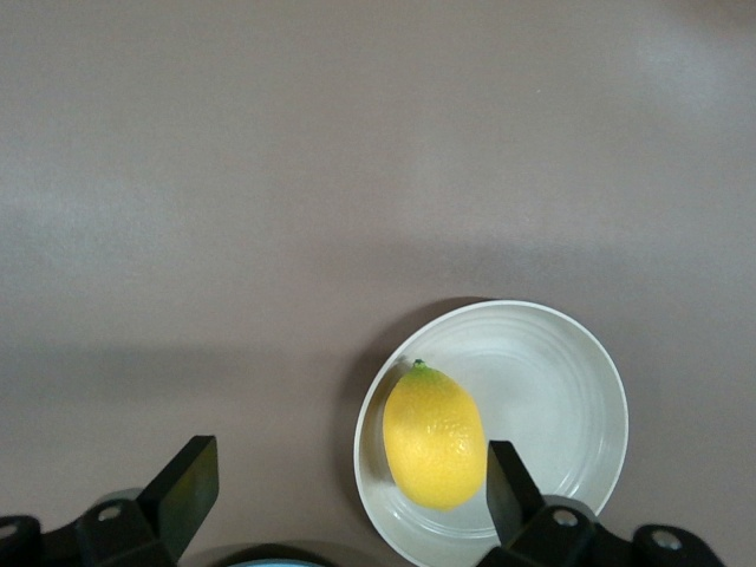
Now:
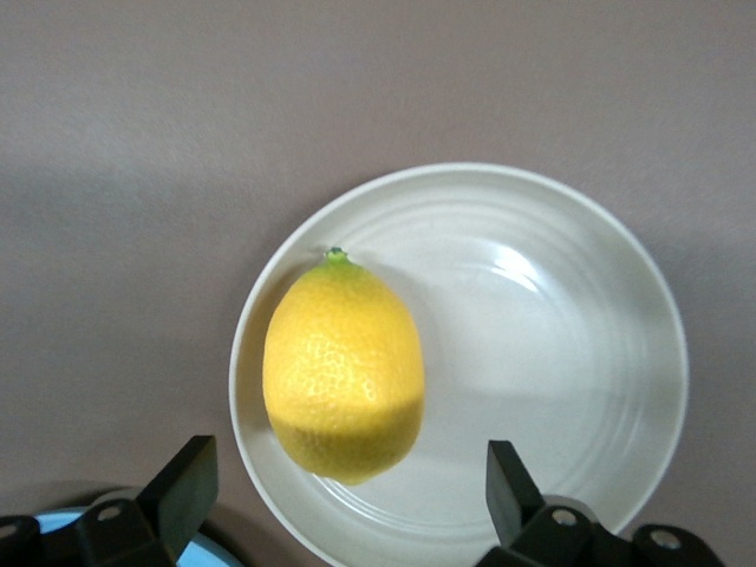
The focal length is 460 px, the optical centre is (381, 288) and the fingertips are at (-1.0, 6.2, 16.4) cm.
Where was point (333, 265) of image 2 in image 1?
[422, 372]
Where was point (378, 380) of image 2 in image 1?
[468, 446]
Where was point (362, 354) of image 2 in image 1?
[459, 430]
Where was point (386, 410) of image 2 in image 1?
[472, 465]
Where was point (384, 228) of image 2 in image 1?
[439, 338]
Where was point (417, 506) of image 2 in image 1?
[470, 519]
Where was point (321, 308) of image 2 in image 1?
[430, 404]
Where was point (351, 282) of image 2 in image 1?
[439, 384]
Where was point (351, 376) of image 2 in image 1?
[455, 445]
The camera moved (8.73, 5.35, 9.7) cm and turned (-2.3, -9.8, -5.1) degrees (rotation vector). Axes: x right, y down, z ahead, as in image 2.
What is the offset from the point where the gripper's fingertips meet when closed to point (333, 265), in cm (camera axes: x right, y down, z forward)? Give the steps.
Match in image 1: (422, 372)
Lens distortion: small
With the camera's turn undone = (422, 372) rotated by (2.3, 9.8, 5.1) degrees = (496, 362)
Disparity in x = 496 - 333 = 163 px
Pixels from centre = 496 - 381 = 115 px
Depth = (focal length × move right - pixels from centre × move ahead) / disparity = (460 × 8.73 - 115 × 9.7) / 163 = (4015.8 - 1115.5) / 163 = 2900.3 / 163 = 17.8 cm
Right of the camera = (x - centre x) × depth / focal length = (333 - 381) × 17.8 / 460 = -1.9 cm
Down from the camera = (y - centre y) × depth / focal length = (265 - 288) × 17.8 / 460 = -0.9 cm
Offset = (right, down, depth) - fingertips = (-1.9, -0.9, 17.8) - (-1.0, 6.2, 16.4) = (-0.9, -7.1, 1.4) cm
Would closing now pinch that exact spot? no
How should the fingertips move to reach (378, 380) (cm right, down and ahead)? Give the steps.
Match in image 1: (468, 446)
Lens distortion: small
With the camera's turn undone = (468, 446) rotated by (2.3, 9.8, 5.1) degrees = (537, 443)
Disparity in x = 537 - 378 = 159 px
Pixels from centre = 537 - 381 = 156 px
Depth = (focal length × move right - pixels from centre × move ahead) / disparity = (460 × 8.73 - 156 × 9.7) / 159 = (4015.8 - 1513.2) / 159 = 2502.6 / 159 = 15.7 cm
Right of the camera = (x - centre x) × depth / focal length = (378 - 381) × 15.7 / 460 = -0.1 cm
Down from the camera = (y - centre y) × depth / focal length = (380 - 288) × 15.7 / 460 = 3.1 cm
Offset = (right, down, depth) - fingertips = (-0.1, 3.1, 15.7) - (-1.0, 6.2, 16.4) = (0.9, -3.1, -0.7) cm
Would closing now pinch that exact spot? no
